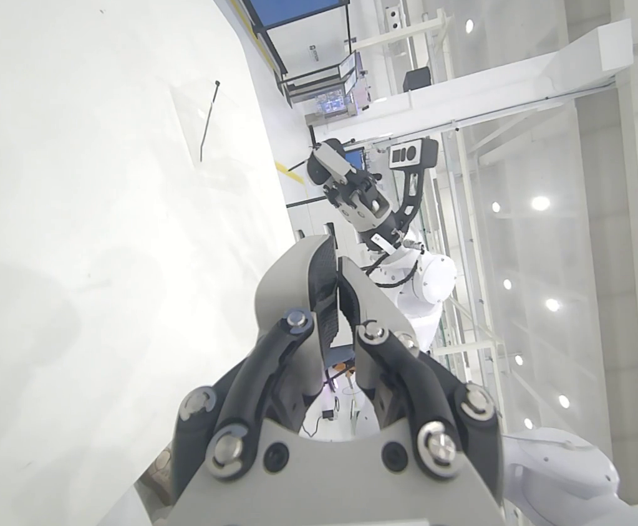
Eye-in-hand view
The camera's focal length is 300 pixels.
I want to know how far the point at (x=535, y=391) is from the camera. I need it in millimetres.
The depth is 4069 millimetres.
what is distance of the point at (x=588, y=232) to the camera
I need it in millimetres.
The depth is 2984 millimetres.
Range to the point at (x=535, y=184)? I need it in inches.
Close to 137.0 inches.
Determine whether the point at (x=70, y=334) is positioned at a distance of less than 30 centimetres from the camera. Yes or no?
Yes
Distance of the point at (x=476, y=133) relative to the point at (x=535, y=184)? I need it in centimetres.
137.5 centimetres
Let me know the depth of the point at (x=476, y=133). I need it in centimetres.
It's 430.4 centimetres away.
